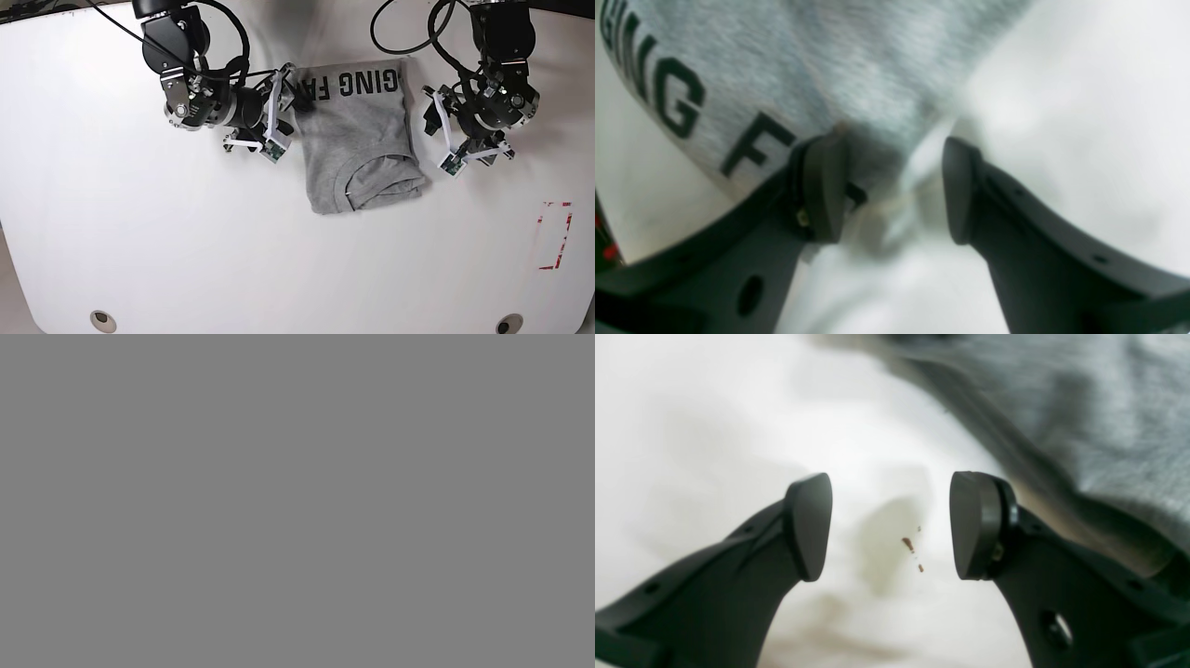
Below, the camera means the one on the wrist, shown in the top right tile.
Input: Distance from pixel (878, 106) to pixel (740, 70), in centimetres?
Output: 7.2
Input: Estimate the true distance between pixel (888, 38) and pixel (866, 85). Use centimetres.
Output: 2.3
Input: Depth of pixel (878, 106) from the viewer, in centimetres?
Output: 11.9
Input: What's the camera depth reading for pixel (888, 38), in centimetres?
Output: 11.4
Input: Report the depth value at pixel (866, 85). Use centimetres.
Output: 11.9
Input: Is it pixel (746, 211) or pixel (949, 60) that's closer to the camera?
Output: pixel (746, 211)
